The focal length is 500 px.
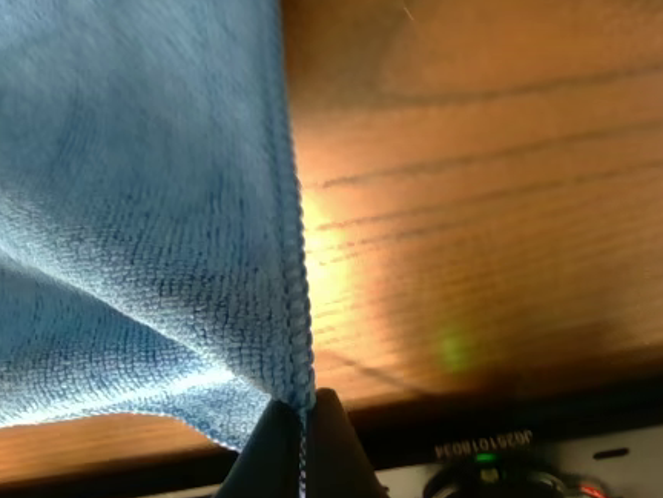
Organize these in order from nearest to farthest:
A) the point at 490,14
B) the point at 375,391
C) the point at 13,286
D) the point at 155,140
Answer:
the point at 490,14 < the point at 155,140 < the point at 13,286 < the point at 375,391

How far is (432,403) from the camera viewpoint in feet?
0.835

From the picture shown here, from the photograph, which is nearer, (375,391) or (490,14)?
(490,14)

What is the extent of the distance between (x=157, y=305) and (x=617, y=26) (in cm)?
17.5

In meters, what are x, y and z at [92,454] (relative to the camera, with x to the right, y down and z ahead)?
(-0.131, 0.112, 0.264)

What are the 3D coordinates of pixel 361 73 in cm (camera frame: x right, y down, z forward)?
(1.0, -5.8, 16.6)

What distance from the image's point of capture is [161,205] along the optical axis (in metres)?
0.177

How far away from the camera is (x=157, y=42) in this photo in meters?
0.171

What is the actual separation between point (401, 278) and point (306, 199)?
55 mm

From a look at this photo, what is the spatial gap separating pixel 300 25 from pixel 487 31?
6.0 cm

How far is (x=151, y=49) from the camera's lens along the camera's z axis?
17.2 centimetres

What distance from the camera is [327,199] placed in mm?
190

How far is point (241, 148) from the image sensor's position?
0.173 meters

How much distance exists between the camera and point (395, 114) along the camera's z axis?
6.85 inches

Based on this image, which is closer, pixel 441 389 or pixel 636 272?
pixel 636 272

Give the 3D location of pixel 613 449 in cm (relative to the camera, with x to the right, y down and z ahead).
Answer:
(13.2, 9.4, 24.2)

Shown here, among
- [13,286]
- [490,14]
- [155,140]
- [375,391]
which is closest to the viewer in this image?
[490,14]

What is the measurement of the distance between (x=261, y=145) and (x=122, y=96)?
0.186 feet

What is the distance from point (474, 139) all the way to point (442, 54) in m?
0.033

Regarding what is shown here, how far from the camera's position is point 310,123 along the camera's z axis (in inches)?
6.84

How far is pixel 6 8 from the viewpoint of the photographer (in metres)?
0.165

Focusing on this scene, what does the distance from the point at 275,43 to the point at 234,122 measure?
0.030 metres

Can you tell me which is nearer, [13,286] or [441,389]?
[13,286]
